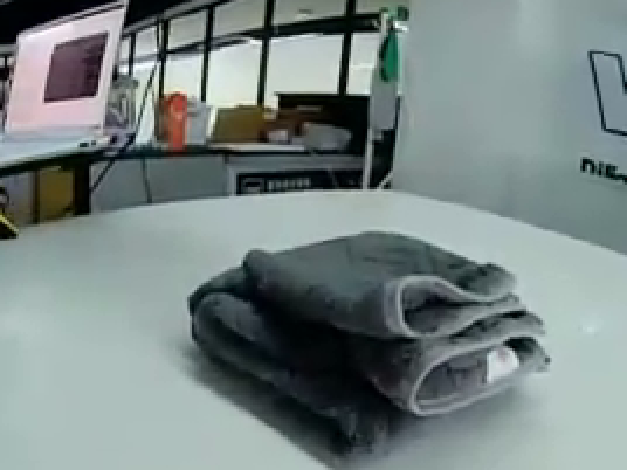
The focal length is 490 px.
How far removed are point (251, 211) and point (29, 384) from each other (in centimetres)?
62.5

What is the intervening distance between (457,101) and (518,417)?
2719 millimetres

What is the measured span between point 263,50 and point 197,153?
2811 mm

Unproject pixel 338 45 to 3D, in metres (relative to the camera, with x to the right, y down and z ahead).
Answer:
(0.195, -1.641, 4.004)

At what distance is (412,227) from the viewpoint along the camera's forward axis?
853mm

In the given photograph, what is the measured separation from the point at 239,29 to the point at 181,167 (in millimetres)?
3240

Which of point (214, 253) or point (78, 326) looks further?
point (214, 253)

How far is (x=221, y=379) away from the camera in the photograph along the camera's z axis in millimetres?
298

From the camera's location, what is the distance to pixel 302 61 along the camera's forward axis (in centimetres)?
428.5

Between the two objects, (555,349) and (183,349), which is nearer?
(183,349)

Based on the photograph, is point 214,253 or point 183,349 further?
point 214,253

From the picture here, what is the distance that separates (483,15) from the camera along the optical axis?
2566 millimetres

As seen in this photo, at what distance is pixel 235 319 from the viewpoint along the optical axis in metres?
0.289

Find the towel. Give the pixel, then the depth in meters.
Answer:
(370,340), 0.241 meters

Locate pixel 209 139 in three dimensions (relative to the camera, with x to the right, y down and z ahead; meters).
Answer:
(-0.646, -0.623, 3.036)

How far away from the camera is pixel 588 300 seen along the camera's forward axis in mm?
537

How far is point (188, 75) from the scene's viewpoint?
5464 millimetres

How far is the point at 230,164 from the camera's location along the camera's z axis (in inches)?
93.43
